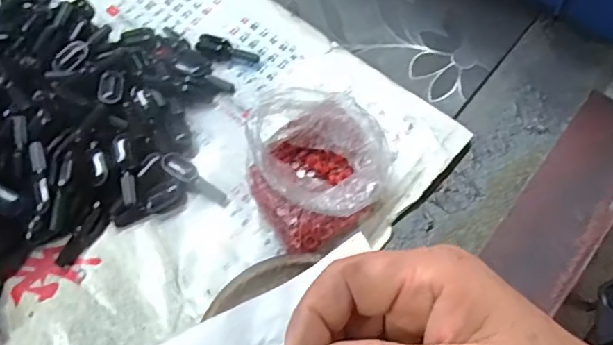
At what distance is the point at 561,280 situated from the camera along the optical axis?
11.30 inches

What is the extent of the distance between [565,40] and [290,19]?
180 millimetres

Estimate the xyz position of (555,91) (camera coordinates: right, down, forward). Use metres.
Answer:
(0.155, -0.050, 0.336)

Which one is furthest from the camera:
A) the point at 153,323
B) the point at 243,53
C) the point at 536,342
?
the point at 243,53

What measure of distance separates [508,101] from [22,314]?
1.014ft

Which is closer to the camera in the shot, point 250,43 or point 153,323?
point 153,323

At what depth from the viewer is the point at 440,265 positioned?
196 mm

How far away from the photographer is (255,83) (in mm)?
354

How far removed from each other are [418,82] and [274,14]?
11.0 centimetres

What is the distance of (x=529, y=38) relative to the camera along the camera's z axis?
1.151ft

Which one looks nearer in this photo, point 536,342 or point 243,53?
point 536,342

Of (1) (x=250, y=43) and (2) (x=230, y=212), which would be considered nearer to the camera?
(2) (x=230, y=212)

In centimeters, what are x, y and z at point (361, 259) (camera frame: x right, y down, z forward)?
(2.0, 3.2, 20.0)

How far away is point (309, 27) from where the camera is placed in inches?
14.34

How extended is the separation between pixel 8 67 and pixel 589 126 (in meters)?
0.351

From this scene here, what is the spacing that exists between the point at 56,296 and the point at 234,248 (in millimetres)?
103

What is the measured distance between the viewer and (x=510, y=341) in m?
0.184

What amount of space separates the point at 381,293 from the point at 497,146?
16.6cm

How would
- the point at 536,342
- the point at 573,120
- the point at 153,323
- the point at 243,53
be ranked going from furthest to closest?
the point at 243,53, the point at 573,120, the point at 153,323, the point at 536,342

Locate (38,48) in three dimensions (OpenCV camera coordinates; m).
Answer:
(-0.166, -0.077, 0.339)

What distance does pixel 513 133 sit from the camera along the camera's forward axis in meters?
0.327

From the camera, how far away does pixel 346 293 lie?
19.9 centimetres

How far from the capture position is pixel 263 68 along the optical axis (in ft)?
1.174
